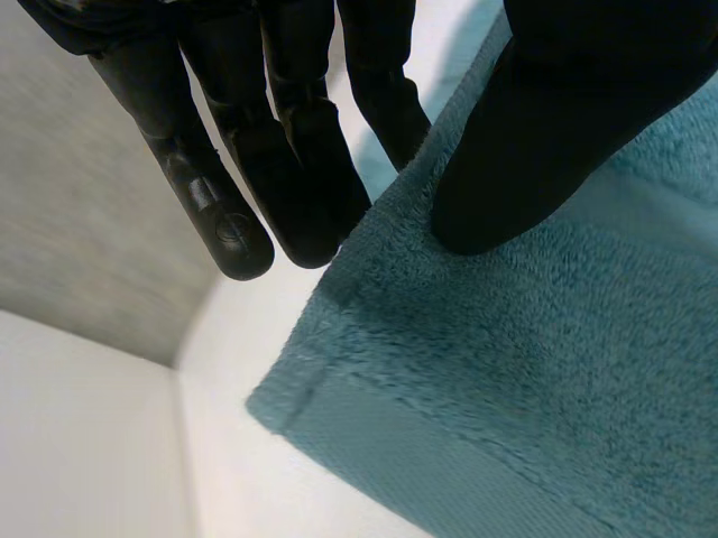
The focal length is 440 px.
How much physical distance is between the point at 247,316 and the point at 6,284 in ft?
1.06

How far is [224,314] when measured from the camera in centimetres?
50.0

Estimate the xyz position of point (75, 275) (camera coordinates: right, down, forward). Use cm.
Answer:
(-36.6, 0.3, 56.3)

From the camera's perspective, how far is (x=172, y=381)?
521mm

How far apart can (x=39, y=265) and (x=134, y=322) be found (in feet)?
0.44

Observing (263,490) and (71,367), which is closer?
(263,490)

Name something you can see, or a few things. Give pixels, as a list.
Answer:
- towel [505, 381]
- flat woven hem [393, 450]

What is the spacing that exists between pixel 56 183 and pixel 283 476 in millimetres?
453

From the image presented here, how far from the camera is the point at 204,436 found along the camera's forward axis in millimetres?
410

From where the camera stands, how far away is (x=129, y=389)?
0.51m

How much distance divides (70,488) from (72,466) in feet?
0.08

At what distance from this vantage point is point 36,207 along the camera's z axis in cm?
52.4

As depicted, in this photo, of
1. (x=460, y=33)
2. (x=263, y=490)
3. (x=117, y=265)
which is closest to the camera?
(x=263, y=490)

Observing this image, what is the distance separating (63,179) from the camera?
0.53 m

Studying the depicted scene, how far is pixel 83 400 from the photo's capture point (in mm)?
456

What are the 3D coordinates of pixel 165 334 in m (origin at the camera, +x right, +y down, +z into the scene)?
(-0.279, 0.089, 0.629)

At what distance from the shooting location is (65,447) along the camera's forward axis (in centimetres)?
38.8

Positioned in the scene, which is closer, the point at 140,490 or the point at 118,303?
the point at 140,490
